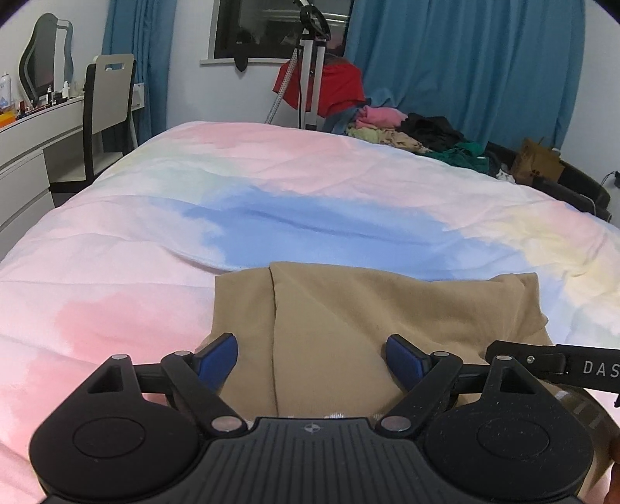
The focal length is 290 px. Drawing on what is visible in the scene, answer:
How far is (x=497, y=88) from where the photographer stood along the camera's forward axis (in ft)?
3.937

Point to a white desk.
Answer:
[26, 139]

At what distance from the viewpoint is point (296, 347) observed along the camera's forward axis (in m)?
0.139

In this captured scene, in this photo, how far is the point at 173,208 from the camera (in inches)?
12.01

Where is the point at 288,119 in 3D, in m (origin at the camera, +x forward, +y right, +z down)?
(1.446, -0.122, -0.826)

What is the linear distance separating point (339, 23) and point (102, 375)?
1.878 meters

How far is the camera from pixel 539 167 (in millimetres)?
1229

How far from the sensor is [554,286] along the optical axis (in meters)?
0.299

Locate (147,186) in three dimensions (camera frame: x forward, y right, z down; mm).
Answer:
(338, -221, -112)

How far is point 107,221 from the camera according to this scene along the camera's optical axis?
26.5cm

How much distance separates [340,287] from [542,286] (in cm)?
31.7

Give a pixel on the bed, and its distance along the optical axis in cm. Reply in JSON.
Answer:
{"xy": [271, 186], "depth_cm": 38.2}

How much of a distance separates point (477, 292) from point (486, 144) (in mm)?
1761

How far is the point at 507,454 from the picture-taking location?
4.2 centimetres

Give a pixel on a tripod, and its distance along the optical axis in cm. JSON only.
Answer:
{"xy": [310, 65], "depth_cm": 89.1}

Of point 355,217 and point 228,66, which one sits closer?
point 355,217

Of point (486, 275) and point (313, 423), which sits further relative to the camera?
point (486, 275)

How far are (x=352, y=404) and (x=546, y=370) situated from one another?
0.399 feet

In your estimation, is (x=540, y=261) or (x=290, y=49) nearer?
(x=540, y=261)

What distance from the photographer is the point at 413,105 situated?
138.4cm
